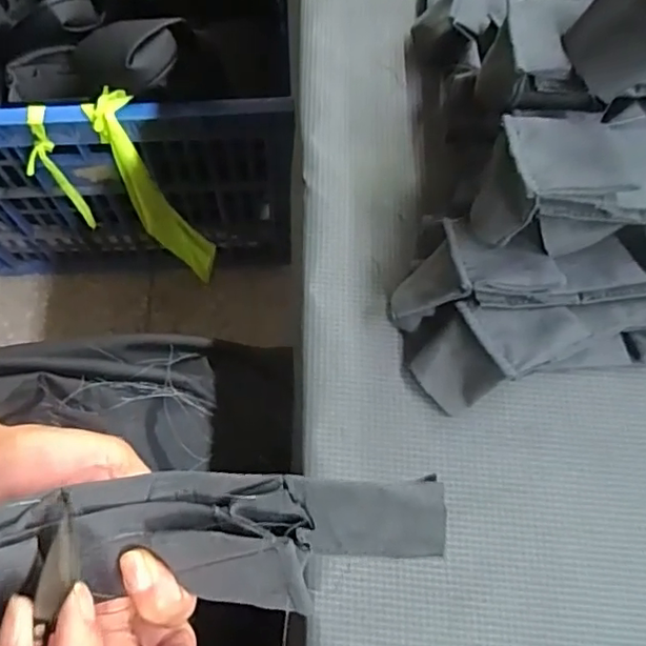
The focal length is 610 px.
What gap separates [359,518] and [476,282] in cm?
13.8

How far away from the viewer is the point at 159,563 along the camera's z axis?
22.8 cm

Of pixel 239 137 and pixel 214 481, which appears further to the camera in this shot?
pixel 239 137

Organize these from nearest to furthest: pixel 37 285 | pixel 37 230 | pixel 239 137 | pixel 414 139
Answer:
pixel 414 139
pixel 239 137
pixel 37 230
pixel 37 285

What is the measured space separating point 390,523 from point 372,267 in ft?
0.602

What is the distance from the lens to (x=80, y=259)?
4.027ft

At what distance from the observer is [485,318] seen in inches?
12.47

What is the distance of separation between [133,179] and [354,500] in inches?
28.74

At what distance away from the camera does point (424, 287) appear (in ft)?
1.068

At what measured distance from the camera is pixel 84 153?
0.850 m

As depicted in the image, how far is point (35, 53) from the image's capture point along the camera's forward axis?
32.72 inches

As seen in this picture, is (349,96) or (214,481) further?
(349,96)

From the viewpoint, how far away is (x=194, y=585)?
236 millimetres

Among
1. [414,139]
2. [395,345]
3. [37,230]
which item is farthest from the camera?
[37,230]

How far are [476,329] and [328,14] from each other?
10.41 inches

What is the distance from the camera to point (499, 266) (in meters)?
0.310

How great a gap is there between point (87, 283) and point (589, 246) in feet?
3.645

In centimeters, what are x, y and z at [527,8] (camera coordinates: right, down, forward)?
(9.9, -15.2, 29.6)

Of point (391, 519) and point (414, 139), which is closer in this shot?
point (391, 519)

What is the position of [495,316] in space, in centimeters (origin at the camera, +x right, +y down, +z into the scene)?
(8.7, -0.4, 31.8)

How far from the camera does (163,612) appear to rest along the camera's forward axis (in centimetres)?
22.7

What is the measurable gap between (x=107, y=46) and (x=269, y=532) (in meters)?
0.818

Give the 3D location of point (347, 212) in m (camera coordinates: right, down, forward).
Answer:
(0.015, -0.070, 0.381)
